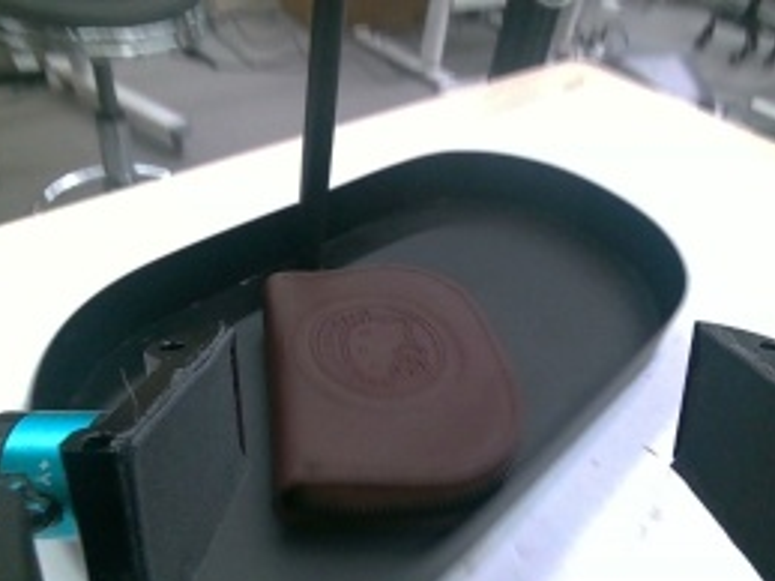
Q: In this image, is the pouch narrower than 6.9 in?
A: yep
Q: Say the depth of the tray.
A: 12.8 in from the camera.
